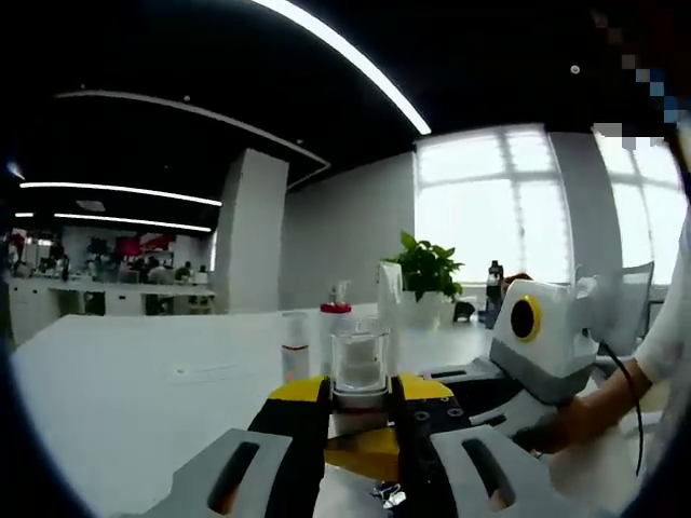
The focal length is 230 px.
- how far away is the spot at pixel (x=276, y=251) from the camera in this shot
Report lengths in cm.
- 284.2 cm
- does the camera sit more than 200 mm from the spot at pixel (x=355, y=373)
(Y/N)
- N
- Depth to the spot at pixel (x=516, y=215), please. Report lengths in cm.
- 175.9 cm
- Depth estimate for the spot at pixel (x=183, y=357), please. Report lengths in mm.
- 330 mm
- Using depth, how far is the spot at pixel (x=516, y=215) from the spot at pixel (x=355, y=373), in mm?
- 2347 mm
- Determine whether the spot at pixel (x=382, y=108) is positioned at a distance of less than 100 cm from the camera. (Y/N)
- N
